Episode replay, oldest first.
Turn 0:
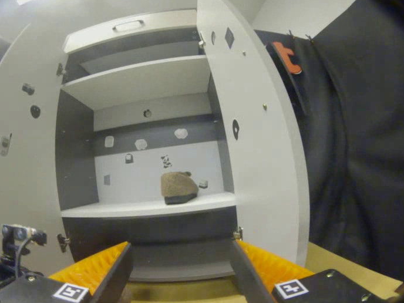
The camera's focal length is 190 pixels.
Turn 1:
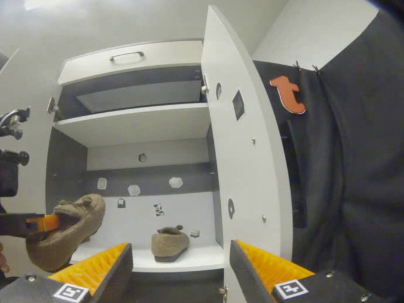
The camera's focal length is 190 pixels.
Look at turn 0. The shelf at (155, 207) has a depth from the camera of 16 in.
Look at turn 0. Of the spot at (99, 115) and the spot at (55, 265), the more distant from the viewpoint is the spot at (99, 115).
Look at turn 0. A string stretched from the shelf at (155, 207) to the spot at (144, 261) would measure 9 in.
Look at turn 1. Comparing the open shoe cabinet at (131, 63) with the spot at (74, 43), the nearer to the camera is the open shoe cabinet at (131, 63).
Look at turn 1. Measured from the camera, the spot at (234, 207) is 12 in away.
